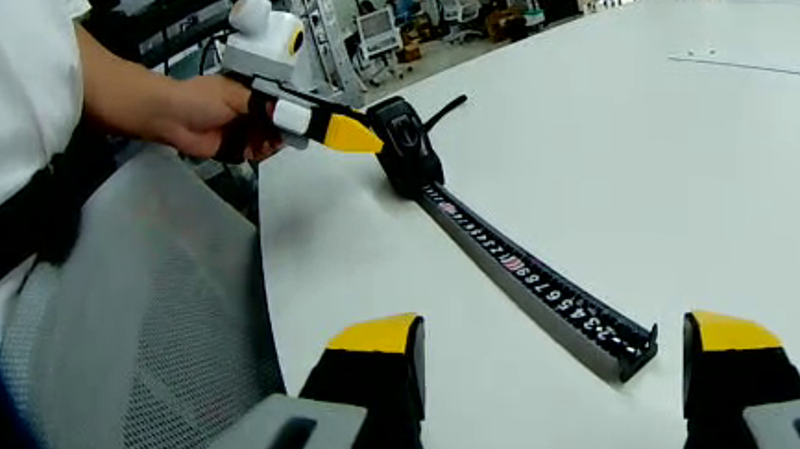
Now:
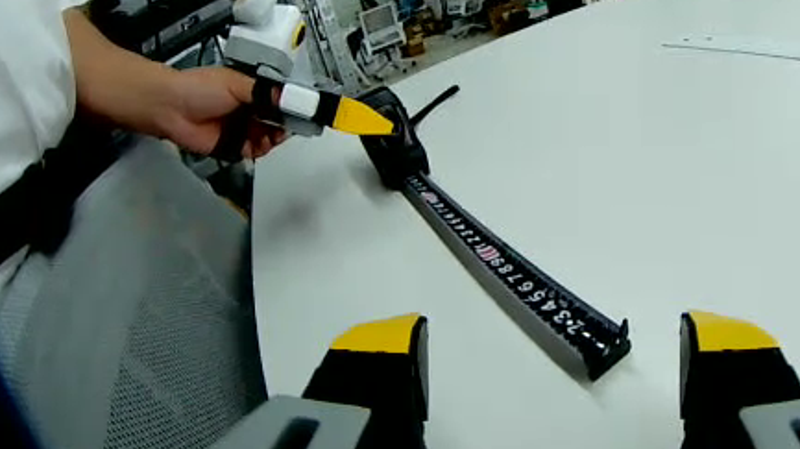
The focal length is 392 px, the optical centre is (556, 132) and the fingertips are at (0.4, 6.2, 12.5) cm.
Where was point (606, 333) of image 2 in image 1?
[635, 338]
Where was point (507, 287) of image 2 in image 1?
[535, 296]
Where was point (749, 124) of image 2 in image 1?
[755, 138]
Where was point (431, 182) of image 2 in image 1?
[447, 192]
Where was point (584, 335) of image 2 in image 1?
[615, 340]
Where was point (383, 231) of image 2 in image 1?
[400, 240]
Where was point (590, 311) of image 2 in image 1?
[619, 317]
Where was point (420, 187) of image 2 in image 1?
[436, 197]
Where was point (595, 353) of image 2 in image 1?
[627, 357]
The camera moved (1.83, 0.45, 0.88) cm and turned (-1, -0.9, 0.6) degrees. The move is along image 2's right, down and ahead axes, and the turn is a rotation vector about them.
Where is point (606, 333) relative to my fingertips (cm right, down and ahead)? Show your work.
Same point in image 1: (635, 338)
Lens distortion: too large to triangulate
Depth ~ 15.0 cm
Right of the camera ~ 2.1 cm
Down from the camera ~ 8.5 cm
From the fingertips = (right, down, depth) - fingertips = (2.1, 8.5, 15.0) - (0.4, 6.2, 12.5) = (1.7, 2.3, 2.5) cm
Between the fingers? no
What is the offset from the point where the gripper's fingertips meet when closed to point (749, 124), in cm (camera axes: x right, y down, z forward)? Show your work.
Same point in image 1: (755, 138)
Lens distortion: too large to triangulate
Depth ~ 30.1 cm
Right of the camera ~ 16.2 cm
Down from the camera ~ -0.7 cm
From the fingertips = (right, down, depth) - fingertips = (16.2, -0.7, 30.1) - (0.4, 6.2, 12.5) = (15.8, -6.9, 17.6) cm
Between the fingers? no
